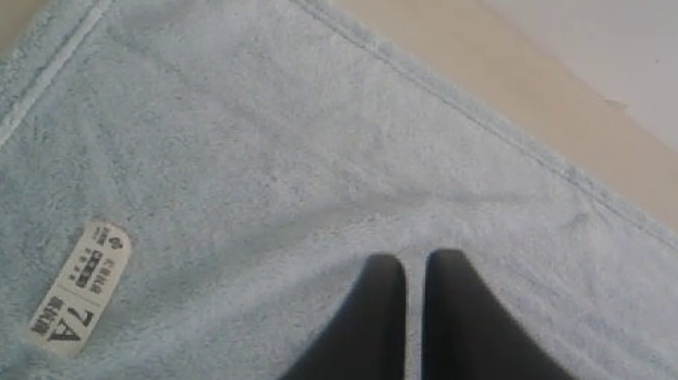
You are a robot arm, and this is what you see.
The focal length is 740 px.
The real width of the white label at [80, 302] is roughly 2.1 cm.
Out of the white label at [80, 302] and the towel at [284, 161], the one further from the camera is the towel.
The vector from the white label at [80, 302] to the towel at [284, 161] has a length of 13.8 cm.
